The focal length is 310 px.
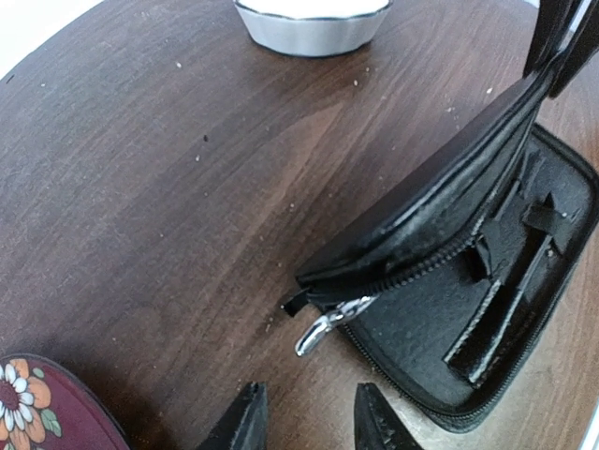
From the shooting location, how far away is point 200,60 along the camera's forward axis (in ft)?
0.767

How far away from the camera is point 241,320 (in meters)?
0.153

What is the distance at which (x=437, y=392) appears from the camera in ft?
0.416

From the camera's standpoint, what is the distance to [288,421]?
0.439 feet

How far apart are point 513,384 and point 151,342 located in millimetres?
201

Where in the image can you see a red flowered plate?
(33, 407)

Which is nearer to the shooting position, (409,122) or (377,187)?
(377,187)

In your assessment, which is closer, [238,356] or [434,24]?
[238,356]

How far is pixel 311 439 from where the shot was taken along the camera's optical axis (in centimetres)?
13.0

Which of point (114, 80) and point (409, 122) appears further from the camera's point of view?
point (114, 80)

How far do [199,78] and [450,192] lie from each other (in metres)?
0.224

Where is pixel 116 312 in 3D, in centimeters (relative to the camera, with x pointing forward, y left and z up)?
(15.1, 10.7, -4.4)

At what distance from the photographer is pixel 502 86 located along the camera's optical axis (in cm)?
23.2

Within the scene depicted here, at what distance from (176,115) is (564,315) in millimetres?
302

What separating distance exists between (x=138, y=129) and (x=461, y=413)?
26.8cm

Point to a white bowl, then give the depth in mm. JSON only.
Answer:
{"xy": [314, 23], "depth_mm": 190}

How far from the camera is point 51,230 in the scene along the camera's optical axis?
6.70 inches

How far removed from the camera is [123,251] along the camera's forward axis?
16.6 cm

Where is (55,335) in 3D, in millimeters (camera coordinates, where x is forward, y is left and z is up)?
(143, 154, -61)
